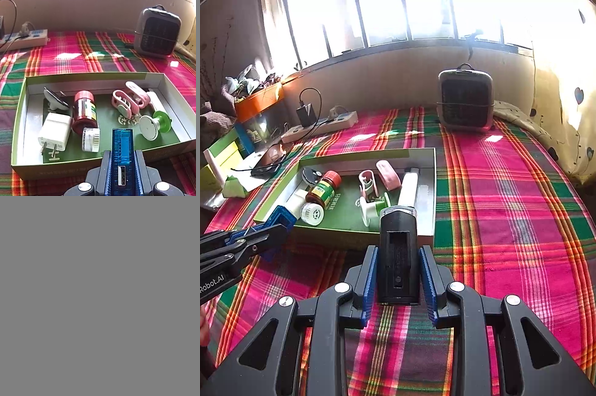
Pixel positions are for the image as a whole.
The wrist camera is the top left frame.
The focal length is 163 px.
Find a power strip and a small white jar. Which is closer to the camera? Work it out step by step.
Power strip: pixel (8, 42), depth ≈ 31.9 cm
Small white jar: pixel (91, 139), depth ≈ 17.1 cm
Depths: 17.1 < 31.9
Closer to the camera: small white jar
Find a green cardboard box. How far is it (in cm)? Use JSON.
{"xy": [79, 167], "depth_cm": 14.7}
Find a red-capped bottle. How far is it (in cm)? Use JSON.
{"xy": [84, 110], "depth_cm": 19.1}
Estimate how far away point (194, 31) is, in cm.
56.0
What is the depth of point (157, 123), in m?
0.210
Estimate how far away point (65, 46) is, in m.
0.386
